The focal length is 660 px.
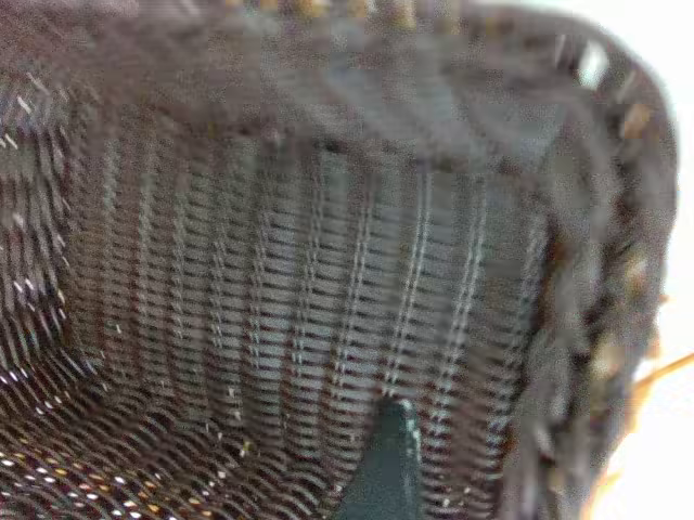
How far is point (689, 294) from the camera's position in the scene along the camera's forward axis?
11.41 inches

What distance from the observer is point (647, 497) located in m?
0.311

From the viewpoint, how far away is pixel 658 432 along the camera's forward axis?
0.998 feet

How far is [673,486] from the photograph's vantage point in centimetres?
30.6

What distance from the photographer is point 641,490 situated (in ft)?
1.021

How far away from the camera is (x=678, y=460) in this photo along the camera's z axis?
0.995ft

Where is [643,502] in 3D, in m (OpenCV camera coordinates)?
(0.141, 0.111, 0.312)

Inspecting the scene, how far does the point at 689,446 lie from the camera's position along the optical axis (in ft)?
0.987

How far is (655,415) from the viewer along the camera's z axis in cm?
30.3

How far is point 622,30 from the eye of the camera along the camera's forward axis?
11.01 inches

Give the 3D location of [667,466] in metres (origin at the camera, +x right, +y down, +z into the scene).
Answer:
(0.150, 0.092, 0.305)
